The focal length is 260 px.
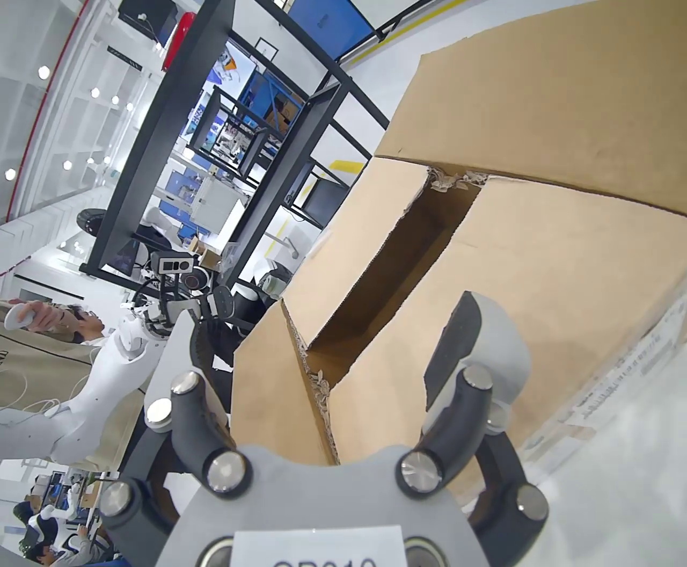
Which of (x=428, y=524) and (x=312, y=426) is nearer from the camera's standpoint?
(x=428, y=524)

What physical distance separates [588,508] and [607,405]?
0.352 feet

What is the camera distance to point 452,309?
0.545 ft

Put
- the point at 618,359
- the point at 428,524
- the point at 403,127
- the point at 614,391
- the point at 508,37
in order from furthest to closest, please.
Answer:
the point at 403,127 > the point at 508,37 > the point at 614,391 > the point at 618,359 > the point at 428,524

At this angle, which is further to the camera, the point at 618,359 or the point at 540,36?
the point at 540,36

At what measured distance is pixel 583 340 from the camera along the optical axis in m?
0.110

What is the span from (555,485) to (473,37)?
402mm

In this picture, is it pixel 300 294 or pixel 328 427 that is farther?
pixel 300 294

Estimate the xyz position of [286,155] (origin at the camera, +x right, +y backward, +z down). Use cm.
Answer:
(-17.6, -88.8, -44.8)

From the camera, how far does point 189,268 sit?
0.478 metres

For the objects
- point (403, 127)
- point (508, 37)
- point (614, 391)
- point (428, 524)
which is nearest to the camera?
point (428, 524)

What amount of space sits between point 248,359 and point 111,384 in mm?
373

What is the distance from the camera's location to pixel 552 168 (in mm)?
141

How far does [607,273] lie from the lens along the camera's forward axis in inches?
4.30

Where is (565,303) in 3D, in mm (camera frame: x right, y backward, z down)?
(110, -120, 8)

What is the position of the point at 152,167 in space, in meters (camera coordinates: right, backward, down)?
(-0.498, -0.680, -0.319)

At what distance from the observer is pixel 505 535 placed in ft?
0.188

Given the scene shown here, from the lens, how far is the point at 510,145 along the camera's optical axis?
0.168 metres

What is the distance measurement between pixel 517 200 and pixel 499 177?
0.082 feet

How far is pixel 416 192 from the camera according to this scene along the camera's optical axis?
9.12 inches

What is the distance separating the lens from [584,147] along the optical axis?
128mm

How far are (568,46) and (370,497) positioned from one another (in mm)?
262

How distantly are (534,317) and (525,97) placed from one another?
154 mm
